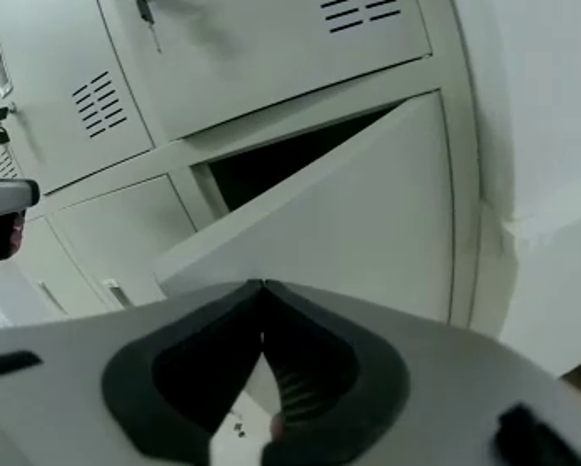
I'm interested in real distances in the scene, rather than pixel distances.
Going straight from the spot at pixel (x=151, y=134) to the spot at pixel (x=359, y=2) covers twenty-four centimetres.
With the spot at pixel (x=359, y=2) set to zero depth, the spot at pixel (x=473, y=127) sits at six centimetres.
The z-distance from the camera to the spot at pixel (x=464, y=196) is twenty-five centimetres.
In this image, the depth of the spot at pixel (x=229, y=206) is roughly thirty centimetres.
